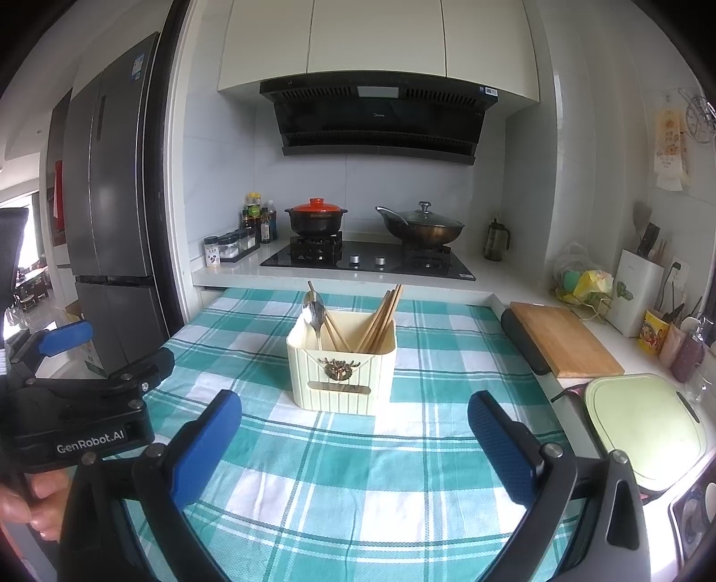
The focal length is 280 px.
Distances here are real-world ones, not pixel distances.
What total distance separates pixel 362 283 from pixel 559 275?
68.1 centimetres

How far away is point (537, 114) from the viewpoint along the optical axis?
2.219ft

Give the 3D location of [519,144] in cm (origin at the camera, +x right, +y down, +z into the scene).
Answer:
(73.0, -72.4, 88.2)

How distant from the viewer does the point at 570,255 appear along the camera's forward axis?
716 mm

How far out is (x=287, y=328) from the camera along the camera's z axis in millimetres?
671

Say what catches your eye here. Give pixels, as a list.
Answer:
- pale green board [645, 425]

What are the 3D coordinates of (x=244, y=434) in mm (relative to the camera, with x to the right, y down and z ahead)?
(-171, 194, 374)

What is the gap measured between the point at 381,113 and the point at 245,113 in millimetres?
655

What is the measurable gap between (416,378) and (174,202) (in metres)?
0.88

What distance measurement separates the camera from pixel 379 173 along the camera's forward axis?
119.0 centimetres

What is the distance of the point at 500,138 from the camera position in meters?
1.02

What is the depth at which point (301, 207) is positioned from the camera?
39.99 inches

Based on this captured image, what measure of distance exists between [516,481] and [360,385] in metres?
0.34

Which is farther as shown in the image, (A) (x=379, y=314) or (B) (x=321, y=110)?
(B) (x=321, y=110)

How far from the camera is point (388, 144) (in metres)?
1.06

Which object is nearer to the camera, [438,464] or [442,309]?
[438,464]

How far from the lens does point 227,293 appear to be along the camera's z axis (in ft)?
2.78

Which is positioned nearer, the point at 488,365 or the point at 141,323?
the point at 488,365
